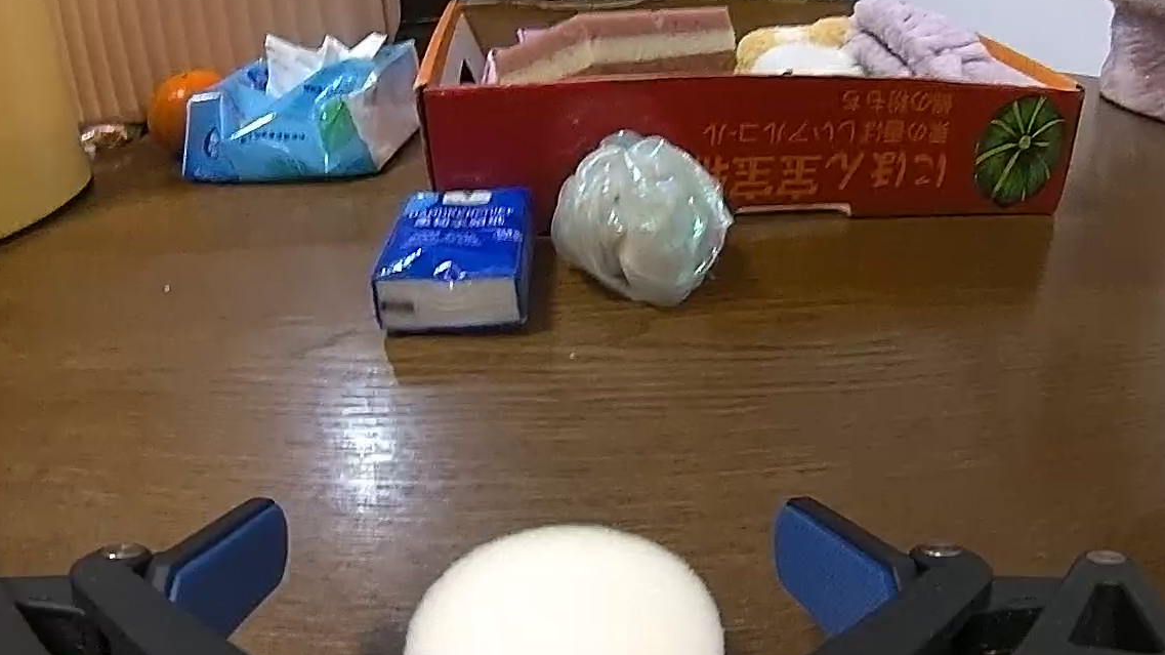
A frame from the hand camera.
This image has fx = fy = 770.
From the camera's viewpoint, the farther of the blue tissue pack and the round white puff is the blue tissue pack.
The estimated width of the blue tissue pack is 5.7 centimeters.
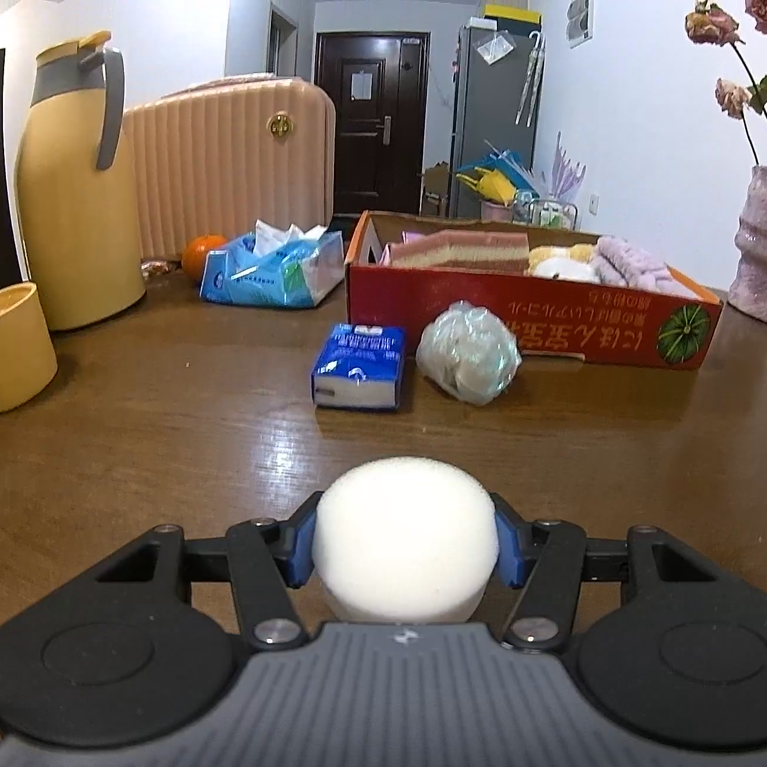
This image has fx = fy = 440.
From the camera's viewpoint, the farther of the round white sponge and the blue tissue bag is the blue tissue bag.
